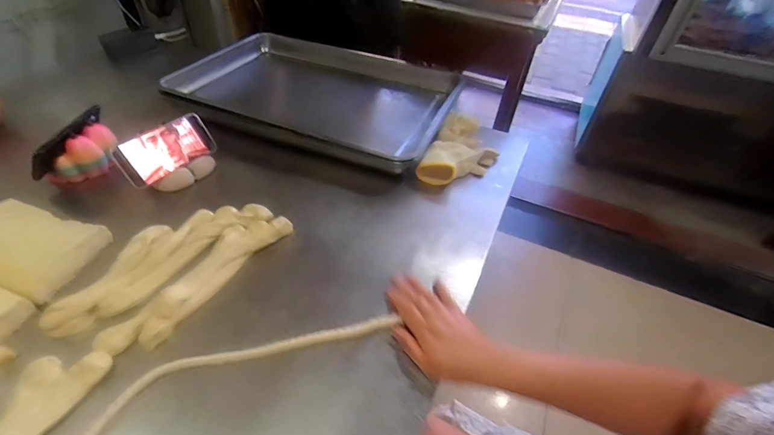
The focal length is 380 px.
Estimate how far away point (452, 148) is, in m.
0.700
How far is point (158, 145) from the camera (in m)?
0.633
